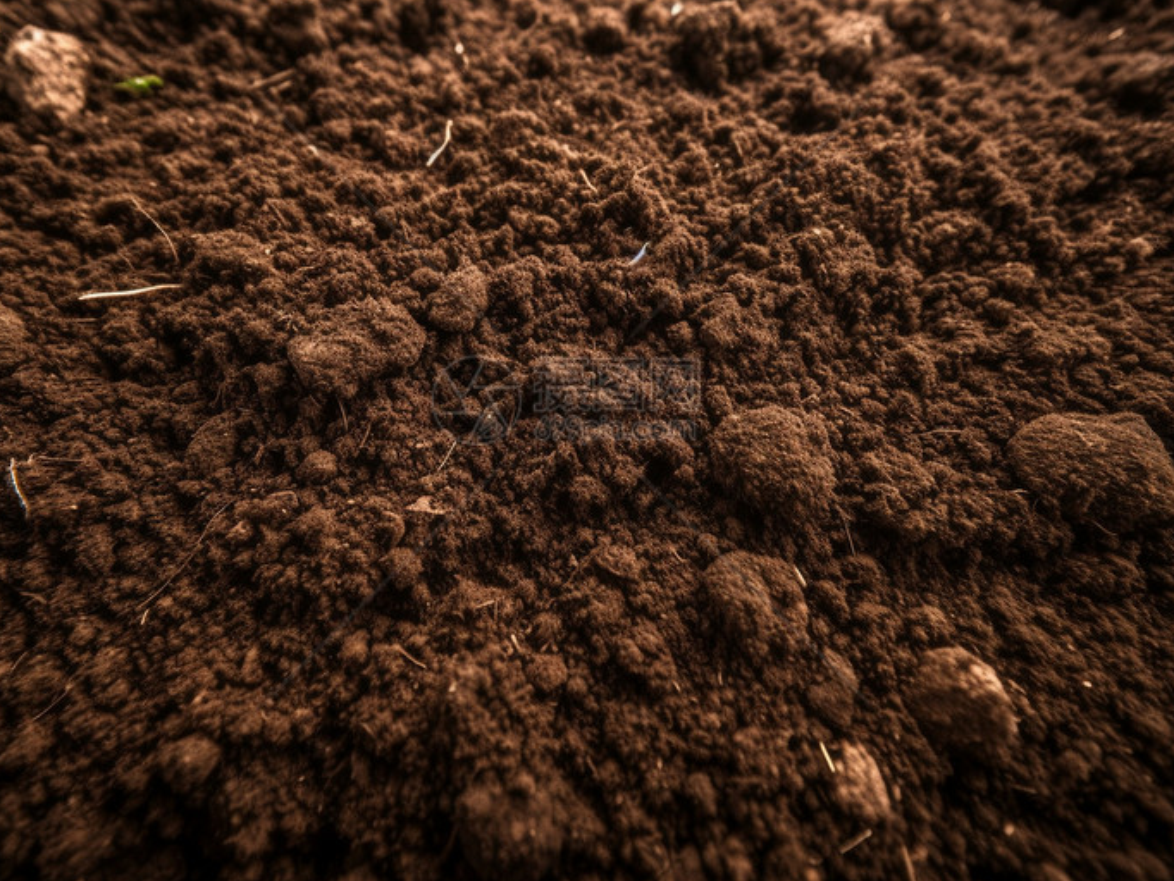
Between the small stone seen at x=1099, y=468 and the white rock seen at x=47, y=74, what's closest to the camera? small stone
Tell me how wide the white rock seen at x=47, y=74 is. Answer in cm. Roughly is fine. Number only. 3
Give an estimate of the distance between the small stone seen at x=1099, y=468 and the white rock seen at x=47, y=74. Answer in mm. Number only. 345
